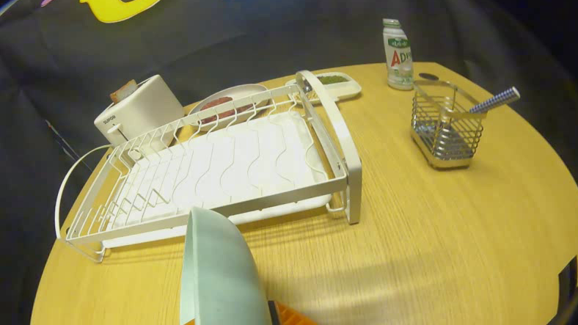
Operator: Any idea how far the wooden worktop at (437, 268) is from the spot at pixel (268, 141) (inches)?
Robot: approximately 12.2 in
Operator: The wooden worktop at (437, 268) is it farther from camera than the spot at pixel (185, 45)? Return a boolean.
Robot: false
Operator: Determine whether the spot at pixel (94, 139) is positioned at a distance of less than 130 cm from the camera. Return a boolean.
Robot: true
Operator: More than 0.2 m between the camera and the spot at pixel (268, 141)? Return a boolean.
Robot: true
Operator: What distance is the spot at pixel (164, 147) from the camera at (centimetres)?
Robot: approximately 44.9 cm
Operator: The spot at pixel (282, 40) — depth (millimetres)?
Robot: approximately 694 mm
